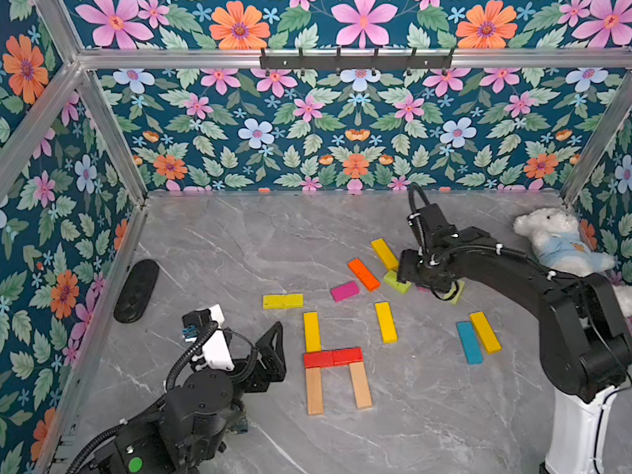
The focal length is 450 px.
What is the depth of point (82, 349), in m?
0.998
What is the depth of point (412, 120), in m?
1.093
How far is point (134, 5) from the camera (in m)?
0.876
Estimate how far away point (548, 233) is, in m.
1.005
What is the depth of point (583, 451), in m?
0.600
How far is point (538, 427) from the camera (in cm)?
84.7
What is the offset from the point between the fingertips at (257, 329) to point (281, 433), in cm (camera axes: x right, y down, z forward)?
2.4, 22.2, 13.0
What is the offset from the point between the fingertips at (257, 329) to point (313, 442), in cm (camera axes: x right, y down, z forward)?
8.5, 23.4, 11.7
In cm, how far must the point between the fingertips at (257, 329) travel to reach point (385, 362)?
33.1
